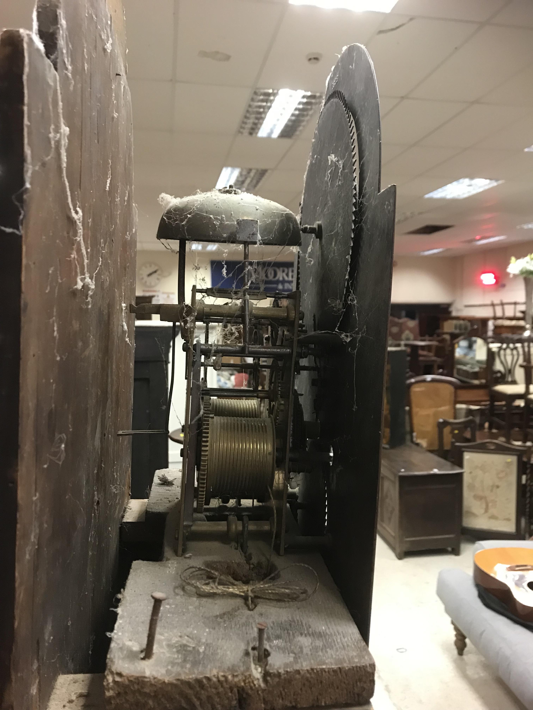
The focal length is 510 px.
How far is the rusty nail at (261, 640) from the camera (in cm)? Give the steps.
Opposite edges: (261, 622), (261, 663)
Real size ≈ 6.3 cm
Size in pixels = 663 - 622 = 41 px
Distance from the camera = focal length × real size / size in pixels = 510 × 6.3 / 41 = 78.4 cm
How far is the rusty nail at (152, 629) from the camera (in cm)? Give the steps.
Opposite edges: (158, 591), (149, 658)
Real size ≈ 10.3 cm
Size in pixels = √((158 - 149)² + (658 - 591)²) = 68 px
Distance from the camera = focal length × real size / size in pixels = 510 × 10.3 / 68 = 77.2 cm
